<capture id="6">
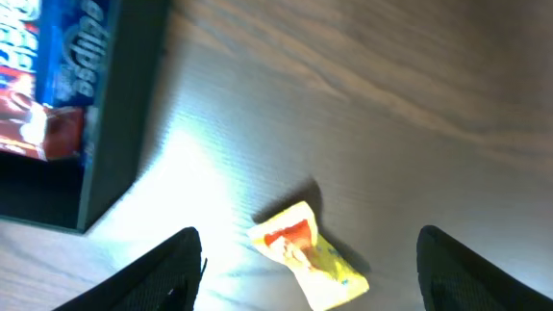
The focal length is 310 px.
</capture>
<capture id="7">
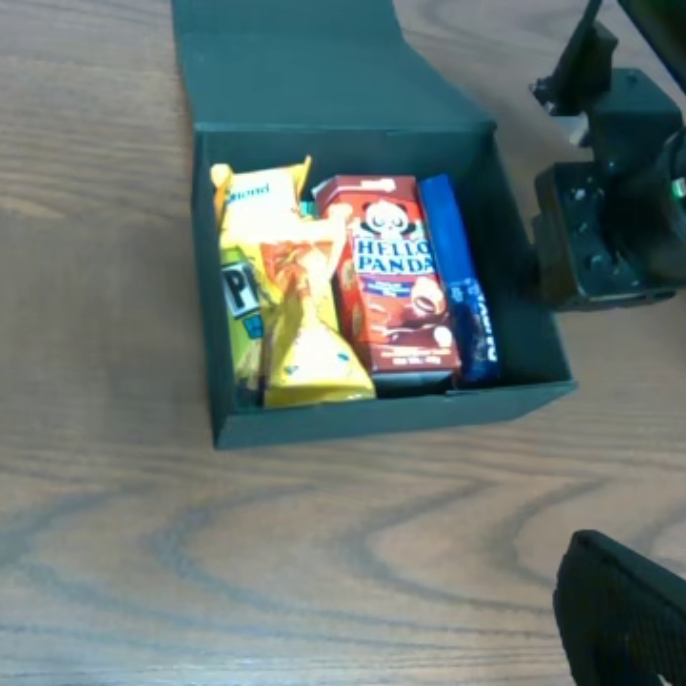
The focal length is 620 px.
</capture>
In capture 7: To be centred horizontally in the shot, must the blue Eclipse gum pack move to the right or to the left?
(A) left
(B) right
A
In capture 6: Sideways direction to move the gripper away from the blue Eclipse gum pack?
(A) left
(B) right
B
